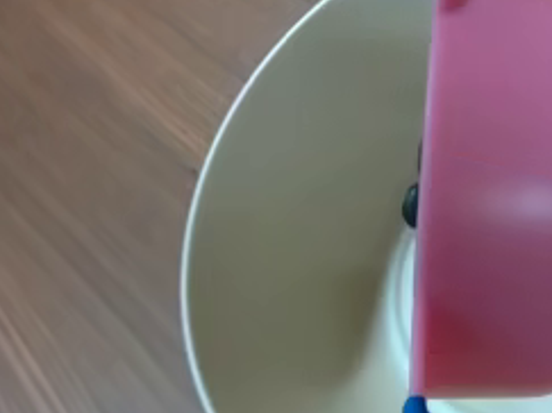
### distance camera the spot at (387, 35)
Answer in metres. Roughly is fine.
0.23 metres

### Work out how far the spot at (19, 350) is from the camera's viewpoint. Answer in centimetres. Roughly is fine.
42 centimetres

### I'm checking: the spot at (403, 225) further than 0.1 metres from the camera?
yes

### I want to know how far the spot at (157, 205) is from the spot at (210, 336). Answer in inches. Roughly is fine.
8 inches

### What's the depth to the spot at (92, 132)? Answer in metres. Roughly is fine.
0.45 metres

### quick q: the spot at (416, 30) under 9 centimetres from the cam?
no

